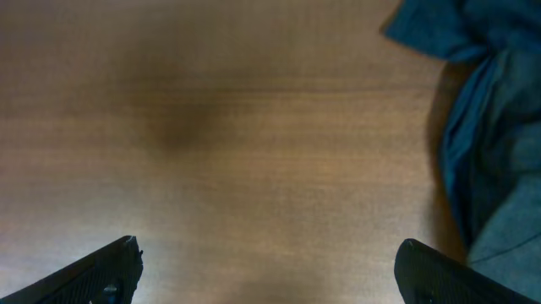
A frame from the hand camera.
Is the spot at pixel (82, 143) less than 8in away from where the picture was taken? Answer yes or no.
no
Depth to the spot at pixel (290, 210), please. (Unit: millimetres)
Close to 313mm.
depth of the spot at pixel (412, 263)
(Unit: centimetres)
The spot at pixel (412, 263) sits about 8.5cm away.
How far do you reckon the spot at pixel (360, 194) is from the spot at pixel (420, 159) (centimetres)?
I get 7.4cm.
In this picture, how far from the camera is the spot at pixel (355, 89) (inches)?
Looks like 12.7in.
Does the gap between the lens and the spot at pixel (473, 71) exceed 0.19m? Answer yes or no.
yes
